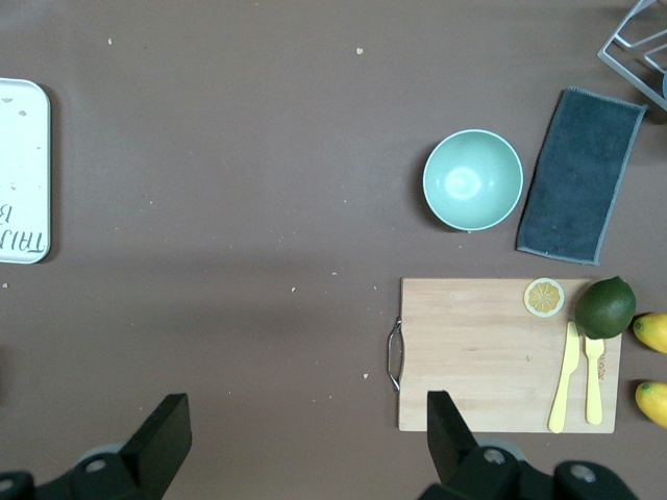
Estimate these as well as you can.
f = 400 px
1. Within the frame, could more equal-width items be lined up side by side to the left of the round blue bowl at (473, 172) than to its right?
yes
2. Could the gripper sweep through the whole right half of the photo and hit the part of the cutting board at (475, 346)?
yes
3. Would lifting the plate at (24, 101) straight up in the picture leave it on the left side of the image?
yes
